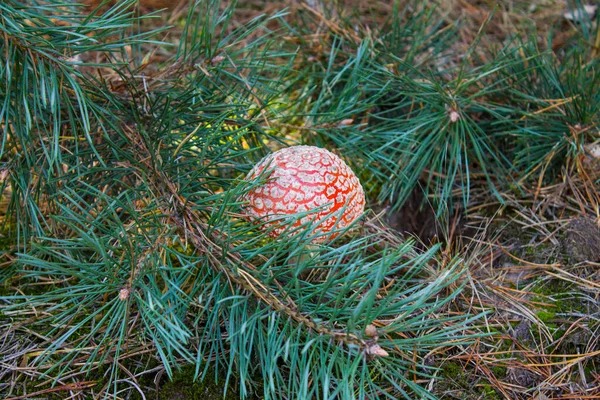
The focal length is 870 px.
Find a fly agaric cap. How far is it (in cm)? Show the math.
Pixel: (305, 191)
Endpoints: (246, 193), (364, 196)
Size in pixels = √((364 - 246)² + (196 - 193)²) = 118 px
Physical size ≈ 6.4 cm
Distance from the camera = focal length · physical size / size in pixels = 870 · 6.4 / 118 = 47.2 cm
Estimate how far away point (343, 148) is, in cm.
56.7
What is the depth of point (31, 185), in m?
0.501
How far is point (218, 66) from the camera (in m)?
0.513
